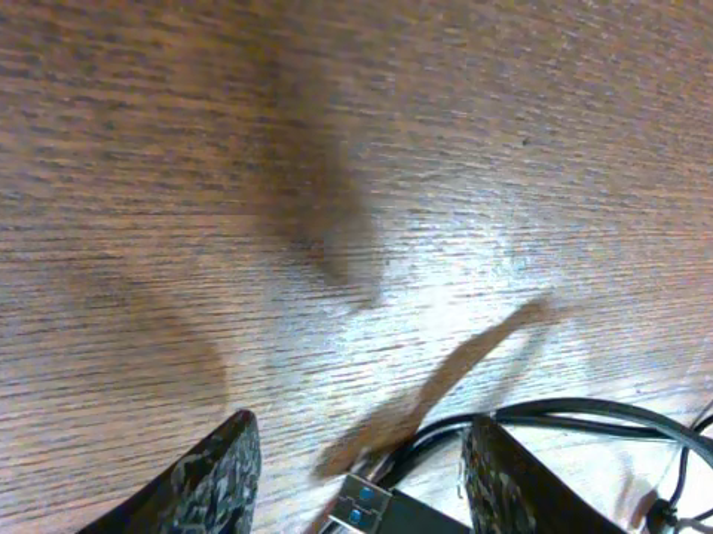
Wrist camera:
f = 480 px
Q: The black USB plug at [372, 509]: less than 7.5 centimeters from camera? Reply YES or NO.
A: NO
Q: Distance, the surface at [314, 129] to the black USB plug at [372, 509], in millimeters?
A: Looks like 103 millimeters.
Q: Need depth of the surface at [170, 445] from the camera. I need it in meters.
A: Approximately 0.103 meters.
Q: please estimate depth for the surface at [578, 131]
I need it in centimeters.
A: Depth: 10.2 centimeters.
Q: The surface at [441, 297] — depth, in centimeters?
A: Somewhere near 11.1 centimeters.
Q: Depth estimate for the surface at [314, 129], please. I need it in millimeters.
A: About 81 millimeters.
